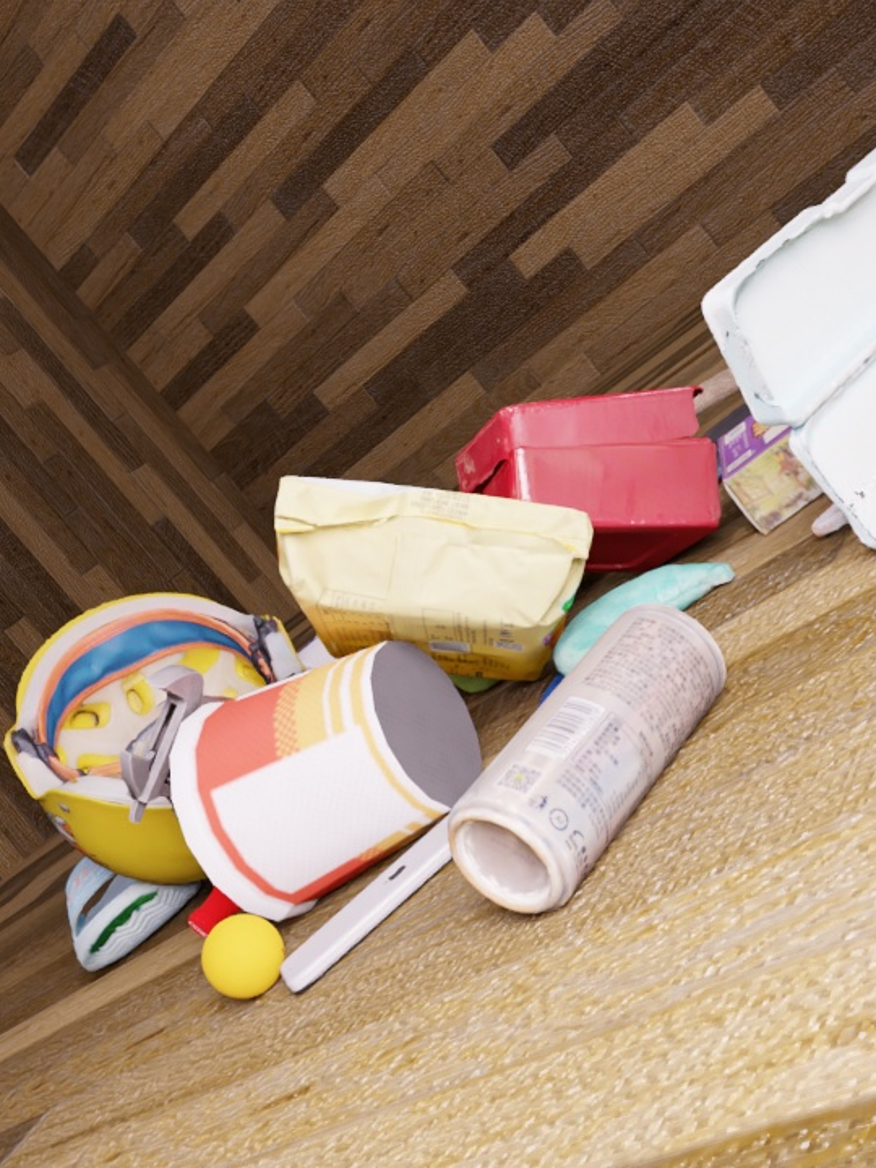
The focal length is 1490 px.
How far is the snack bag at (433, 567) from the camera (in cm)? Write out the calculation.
Endpoints: (275, 543), (579, 587)
Real size ≈ 17.1 cm
Apparent size = √((579 − 275)² + (587 − 543)²) = 307 px
Depth = focal length × real size / apparent size = 1490 × 17.1 / 307 = 83.0 cm
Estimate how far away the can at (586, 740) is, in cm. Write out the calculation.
Endpoints: (688, 615), (481, 895)
Real size ≈ 13.5 cm
Apparent size = √((688 − 481)² + (895 − 615)²) = 348 px
Depth = focal length × real size / apparent size = 1490 × 13.5 / 348 = 57.8 cm
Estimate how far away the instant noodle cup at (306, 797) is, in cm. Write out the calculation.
Endpoints: (183, 835), (475, 730)
Real size ≈ 16.4 cm
Apparent size = √((475 − 183)² + (835 − 730)²) = 310 px
Depth = focal length × real size / apparent size = 1490 × 16.4 / 310 = 78.8 cm
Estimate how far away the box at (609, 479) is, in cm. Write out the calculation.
Endpoints: (457, 483), (719, 483)
Real size ≈ 15.6 cm
Apparent size = 719 − 457 = 262 px
Depth = focal length × real size / apparent size = 1490 × 15.6 / 262 = 88.7 cm
